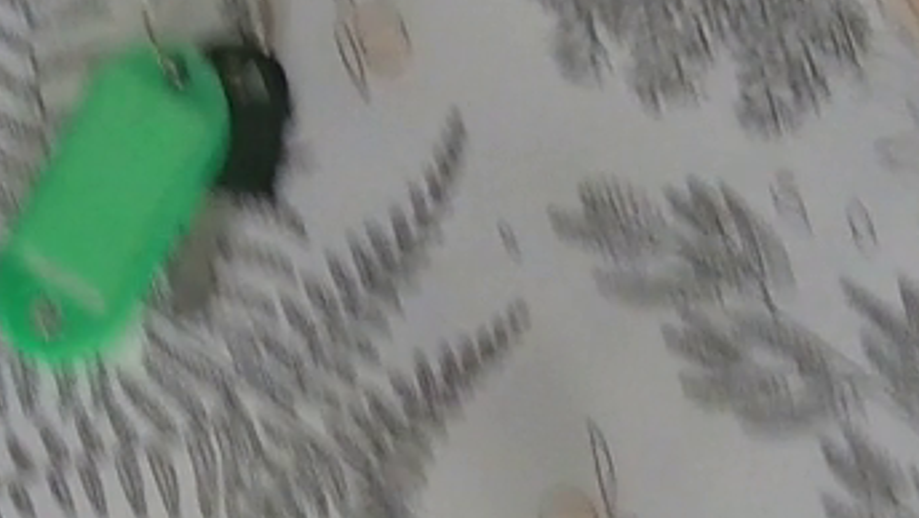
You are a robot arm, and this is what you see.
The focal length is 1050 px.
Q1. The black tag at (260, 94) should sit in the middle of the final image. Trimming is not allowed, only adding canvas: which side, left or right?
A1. left

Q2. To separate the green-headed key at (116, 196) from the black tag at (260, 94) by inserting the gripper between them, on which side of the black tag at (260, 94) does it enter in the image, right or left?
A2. left

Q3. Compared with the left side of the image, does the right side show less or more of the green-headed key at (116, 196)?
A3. less

